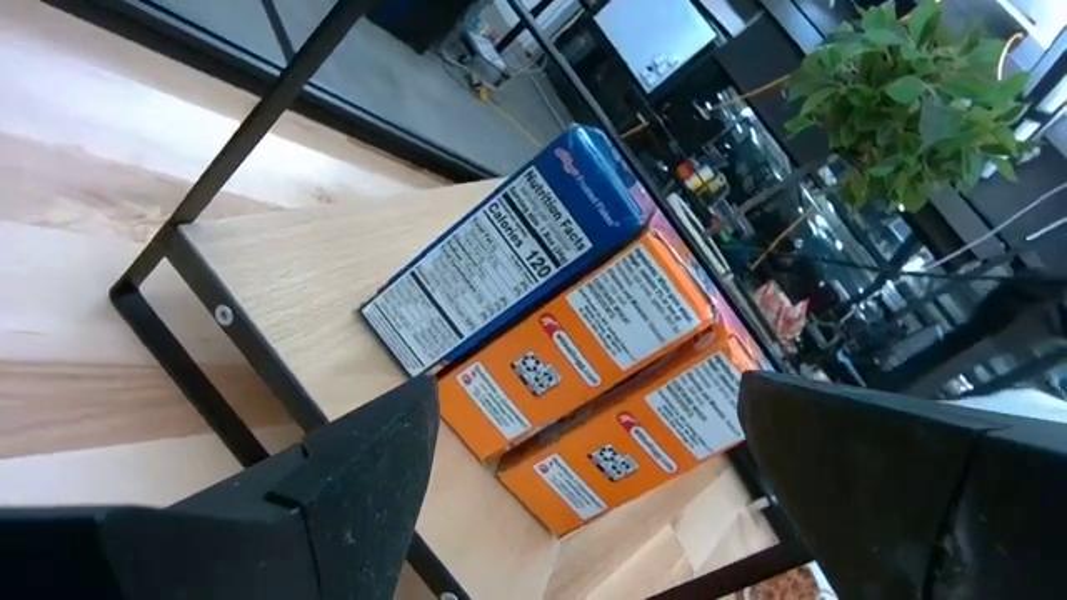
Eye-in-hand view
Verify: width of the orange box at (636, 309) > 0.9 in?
Yes.
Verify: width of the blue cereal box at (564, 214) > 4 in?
No.
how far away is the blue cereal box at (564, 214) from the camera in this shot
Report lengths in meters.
0.181 m.
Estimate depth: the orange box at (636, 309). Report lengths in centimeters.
18.7 cm.
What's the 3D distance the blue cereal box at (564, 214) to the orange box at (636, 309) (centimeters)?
4.1 cm.
